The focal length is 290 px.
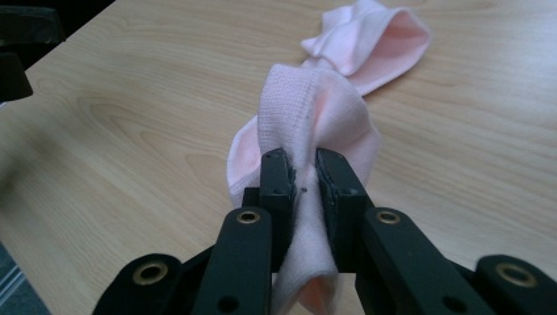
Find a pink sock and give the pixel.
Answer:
(309,118)

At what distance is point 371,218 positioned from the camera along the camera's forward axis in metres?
0.070

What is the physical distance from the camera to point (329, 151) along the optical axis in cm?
9.8

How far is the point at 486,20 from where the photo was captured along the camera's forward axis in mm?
217

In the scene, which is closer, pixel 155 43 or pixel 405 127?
pixel 405 127

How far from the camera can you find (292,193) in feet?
0.273

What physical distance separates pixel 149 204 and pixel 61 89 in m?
0.223

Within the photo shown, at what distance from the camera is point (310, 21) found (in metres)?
0.272

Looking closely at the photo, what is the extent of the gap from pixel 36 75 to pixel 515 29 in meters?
0.497

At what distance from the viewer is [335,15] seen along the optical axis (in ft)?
0.823

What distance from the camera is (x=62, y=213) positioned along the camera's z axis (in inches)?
8.51

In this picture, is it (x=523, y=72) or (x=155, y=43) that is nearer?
(x=523, y=72)

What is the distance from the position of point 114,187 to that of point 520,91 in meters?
0.286

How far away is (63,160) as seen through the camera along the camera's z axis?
250 millimetres

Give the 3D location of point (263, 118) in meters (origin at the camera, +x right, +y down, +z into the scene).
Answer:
(-0.006, -0.015, 0.109)

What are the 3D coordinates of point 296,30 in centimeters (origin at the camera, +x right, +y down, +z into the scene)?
(1.7, -11.9, 26.9)

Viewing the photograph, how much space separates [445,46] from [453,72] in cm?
2.9

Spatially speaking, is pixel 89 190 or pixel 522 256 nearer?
pixel 522 256
